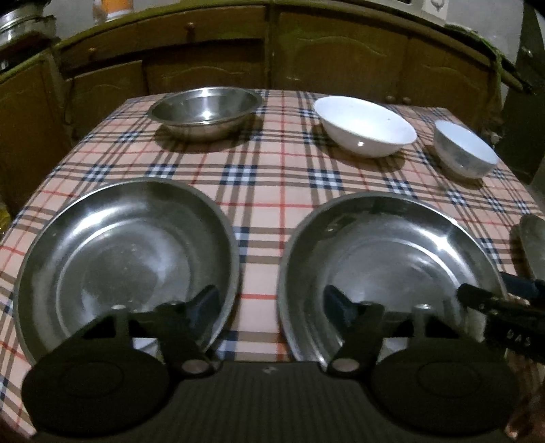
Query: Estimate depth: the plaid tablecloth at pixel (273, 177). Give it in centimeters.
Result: 28.0 cm.
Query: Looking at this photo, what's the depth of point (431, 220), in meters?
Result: 0.219 m.
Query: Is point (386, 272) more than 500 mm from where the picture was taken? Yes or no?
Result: No.
